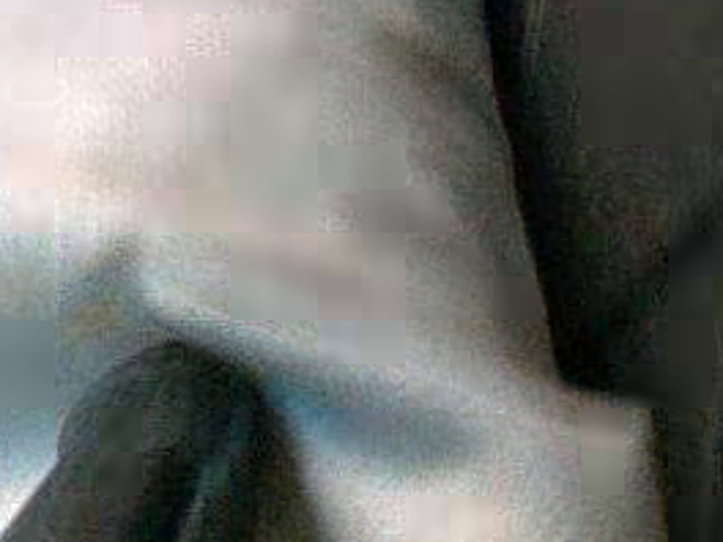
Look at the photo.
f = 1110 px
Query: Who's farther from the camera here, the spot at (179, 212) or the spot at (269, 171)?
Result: spot at (269, 171)
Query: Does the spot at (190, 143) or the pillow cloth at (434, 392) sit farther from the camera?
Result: spot at (190, 143)
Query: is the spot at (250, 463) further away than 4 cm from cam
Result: yes
